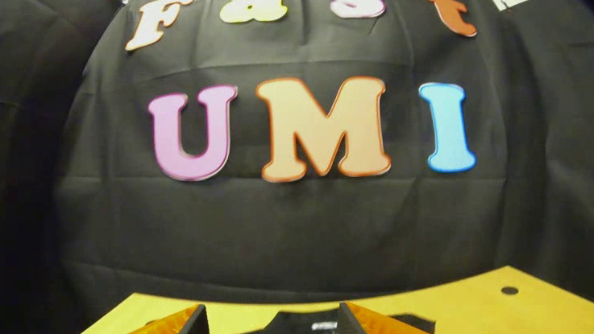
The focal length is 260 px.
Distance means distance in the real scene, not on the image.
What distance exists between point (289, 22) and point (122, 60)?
0.621 m

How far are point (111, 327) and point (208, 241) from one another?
1.215 feet

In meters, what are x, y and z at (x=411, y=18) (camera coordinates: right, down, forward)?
(0.396, -0.576, 0.656)

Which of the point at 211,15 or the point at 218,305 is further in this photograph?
the point at 211,15

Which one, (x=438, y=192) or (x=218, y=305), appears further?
(x=438, y=192)

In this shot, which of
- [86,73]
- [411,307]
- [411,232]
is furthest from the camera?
[86,73]

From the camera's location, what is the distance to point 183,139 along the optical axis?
67.7 cm

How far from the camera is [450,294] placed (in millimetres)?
444

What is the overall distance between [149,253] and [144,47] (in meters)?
0.819

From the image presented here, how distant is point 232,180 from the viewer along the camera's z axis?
64.4cm

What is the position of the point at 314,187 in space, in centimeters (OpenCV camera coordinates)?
(4.4, 5.6, 62.8)

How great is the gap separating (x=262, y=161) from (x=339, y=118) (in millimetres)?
234

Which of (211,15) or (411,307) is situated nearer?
(411,307)

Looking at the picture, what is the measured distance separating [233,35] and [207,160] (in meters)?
0.469

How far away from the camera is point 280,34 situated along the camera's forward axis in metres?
0.696

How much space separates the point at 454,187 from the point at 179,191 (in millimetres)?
745

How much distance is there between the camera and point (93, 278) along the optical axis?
1.876ft

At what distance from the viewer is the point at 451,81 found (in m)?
0.620

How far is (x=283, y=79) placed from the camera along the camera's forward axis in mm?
668

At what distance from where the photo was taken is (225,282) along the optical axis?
0.607m

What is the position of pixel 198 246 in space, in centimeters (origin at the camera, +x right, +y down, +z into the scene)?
(-26.5, 24.4, 62.3)

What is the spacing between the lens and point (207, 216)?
24.98 inches

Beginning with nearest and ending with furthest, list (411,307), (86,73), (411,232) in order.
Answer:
1. (411,307)
2. (411,232)
3. (86,73)
